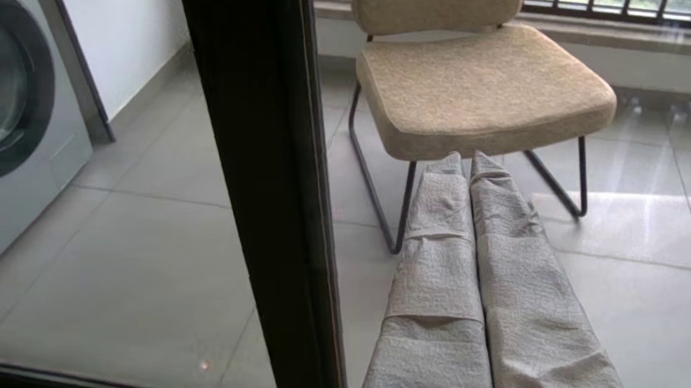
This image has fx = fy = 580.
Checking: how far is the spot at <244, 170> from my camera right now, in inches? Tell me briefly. The spot at <244, 170> sits 23.3 in from the camera.
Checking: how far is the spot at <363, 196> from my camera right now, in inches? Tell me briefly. The spot at <363, 196> sits 70.3 in from the camera.
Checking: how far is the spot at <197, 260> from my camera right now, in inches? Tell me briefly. The spot at <197, 260> sits 64.1 in from the camera.
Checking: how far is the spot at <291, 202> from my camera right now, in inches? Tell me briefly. The spot at <291, 202> sits 24.1 in from the camera.
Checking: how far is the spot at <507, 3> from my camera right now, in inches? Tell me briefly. The spot at <507, 3> sits 68.2 in from the camera.
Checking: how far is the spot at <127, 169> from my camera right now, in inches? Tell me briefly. The spot at <127, 169> sits 75.7 in from the camera.
